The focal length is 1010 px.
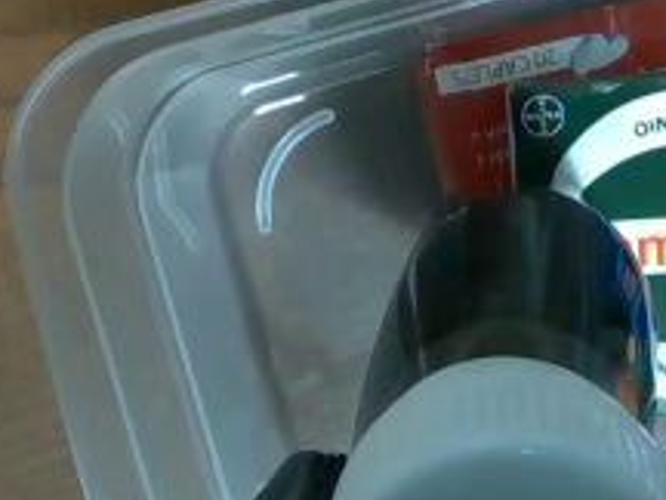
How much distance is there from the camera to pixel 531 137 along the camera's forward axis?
171mm

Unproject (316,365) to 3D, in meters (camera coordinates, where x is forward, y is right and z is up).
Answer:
(0.236, -0.003, -0.026)

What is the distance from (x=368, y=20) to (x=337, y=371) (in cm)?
8.1

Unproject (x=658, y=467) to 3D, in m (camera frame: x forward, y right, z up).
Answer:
(0.081, 0.027, -0.018)

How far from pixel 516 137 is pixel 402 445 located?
104 millimetres

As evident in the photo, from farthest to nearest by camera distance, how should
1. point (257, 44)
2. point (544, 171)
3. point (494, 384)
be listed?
1. point (257, 44)
2. point (544, 171)
3. point (494, 384)

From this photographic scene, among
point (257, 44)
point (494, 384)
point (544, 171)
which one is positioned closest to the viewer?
point (494, 384)

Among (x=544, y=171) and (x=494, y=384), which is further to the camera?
(x=544, y=171)

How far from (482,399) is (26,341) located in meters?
0.17

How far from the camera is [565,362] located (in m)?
0.10

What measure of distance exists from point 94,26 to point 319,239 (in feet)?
0.23

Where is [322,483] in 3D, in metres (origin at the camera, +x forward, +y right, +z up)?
(0.091, -0.001, -0.020)

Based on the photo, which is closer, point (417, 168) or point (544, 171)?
point (544, 171)

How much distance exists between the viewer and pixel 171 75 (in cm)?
22.9

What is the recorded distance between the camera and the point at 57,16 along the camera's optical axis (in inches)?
9.00

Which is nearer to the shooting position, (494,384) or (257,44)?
(494,384)

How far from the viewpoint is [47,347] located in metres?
0.24

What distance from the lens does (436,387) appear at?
0.283 ft

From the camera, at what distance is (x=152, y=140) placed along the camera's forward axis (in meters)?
0.23

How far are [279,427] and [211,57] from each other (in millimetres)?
85

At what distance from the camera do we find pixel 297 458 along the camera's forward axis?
0.305ft

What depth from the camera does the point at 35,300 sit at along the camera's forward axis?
0.24m

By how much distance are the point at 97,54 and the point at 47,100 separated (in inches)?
0.58
